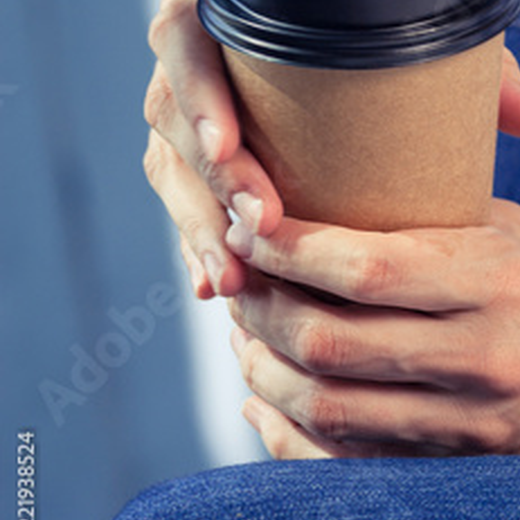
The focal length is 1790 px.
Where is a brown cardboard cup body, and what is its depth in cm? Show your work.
Position in the image: (377, 138)
Edges: (244, 127), (494, 147)
Apparent size = √((494 - 244)² + (147 - 127)²) = 251 px
Real size ≈ 7.2 cm
Distance from the camera = focal length × real size / apparent size = 1790 × 7.2 / 251 = 51.3 cm
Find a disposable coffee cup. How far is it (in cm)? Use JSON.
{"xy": [365, 52], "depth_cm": 48.3}
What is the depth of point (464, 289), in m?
0.538
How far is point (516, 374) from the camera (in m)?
0.549
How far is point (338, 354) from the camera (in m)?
0.537
